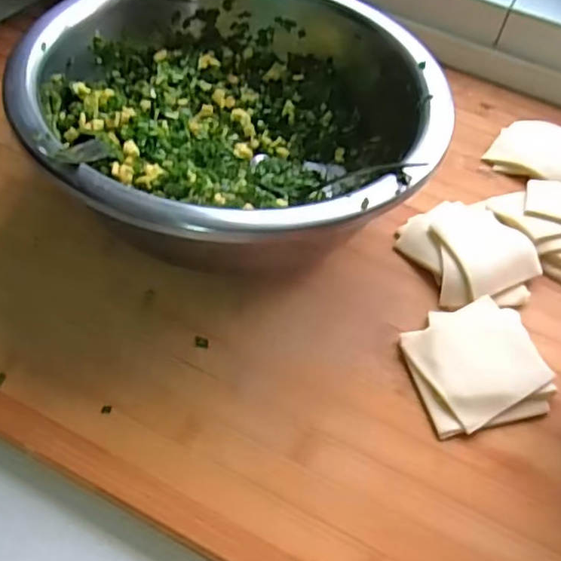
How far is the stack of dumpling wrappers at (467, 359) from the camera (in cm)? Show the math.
Endpoints: (414, 384), (537, 349)
Physical size: about 7.6 cm
Apparent size = sqrt((537 - 414)^2 + (384 - 349)^2) = 128 px
Focal length: about 600 px
Distance from the camera = focal length * physical size / apparent size = 600 * 7.6 / 128 = 35.6 cm
